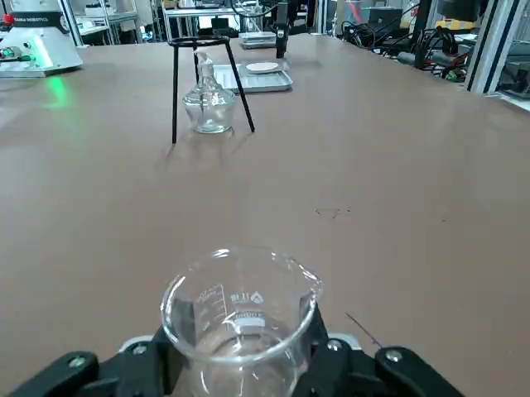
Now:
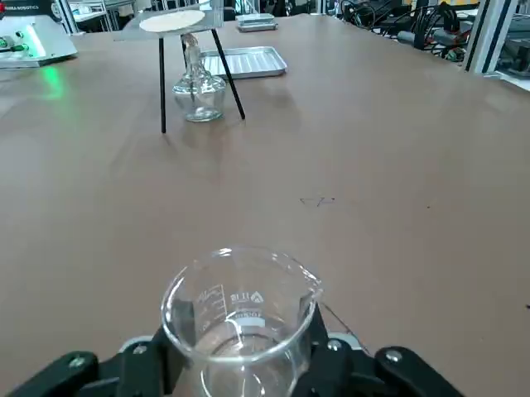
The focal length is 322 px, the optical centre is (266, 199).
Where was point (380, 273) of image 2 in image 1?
[399, 284]
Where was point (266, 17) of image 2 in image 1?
[269, 35]
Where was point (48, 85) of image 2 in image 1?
[53, 95]
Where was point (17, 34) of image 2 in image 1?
[25, 44]
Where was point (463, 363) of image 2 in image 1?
[492, 377]
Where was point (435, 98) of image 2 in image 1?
[439, 115]
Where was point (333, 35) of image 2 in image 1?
[334, 54]
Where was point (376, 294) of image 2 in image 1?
[397, 306]
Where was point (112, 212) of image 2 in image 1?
[123, 220]
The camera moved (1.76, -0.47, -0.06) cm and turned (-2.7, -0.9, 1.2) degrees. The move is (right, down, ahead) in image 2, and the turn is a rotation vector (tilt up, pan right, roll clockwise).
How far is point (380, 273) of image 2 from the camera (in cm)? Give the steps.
Match in image 1: (399, 284)
Lens distortion: small
Without the rotation = (399, 284) rotated by (2.7, 0.9, -1.2) degrees = (405, 266)
Shift in x = 405 - 380 = 25 px
Pixels from centre = 405 - 266 = 139 px
Depth = (focal length × move right - pixels from centre × move ahead) / shift = (322 × 1.76 - 139 × (-0.06)) / 25 = (566.72 - (-8.34)) / 25 = 575.06 / 25 = 23.0 cm
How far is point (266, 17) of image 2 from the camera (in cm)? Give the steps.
Match in image 1: (269, 35)
Lens distortion: small
Without the rotation = (269, 35) rotated by (2.7, 0.9, -1.2) degrees = (271, 15)
Shift in x = 271 - 266 = 5 px, too small to triangulate
Estimated depth ≈ 124.8 cm
